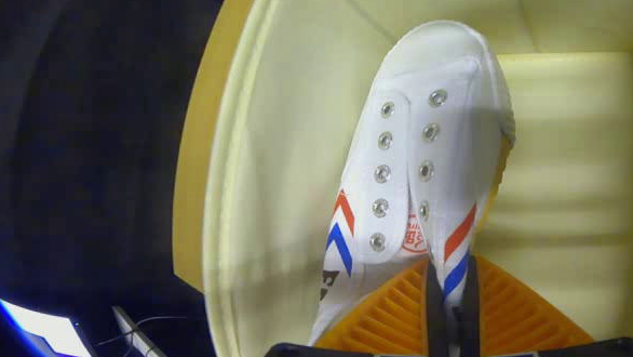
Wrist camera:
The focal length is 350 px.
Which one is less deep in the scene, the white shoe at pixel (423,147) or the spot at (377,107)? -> The white shoe at pixel (423,147).
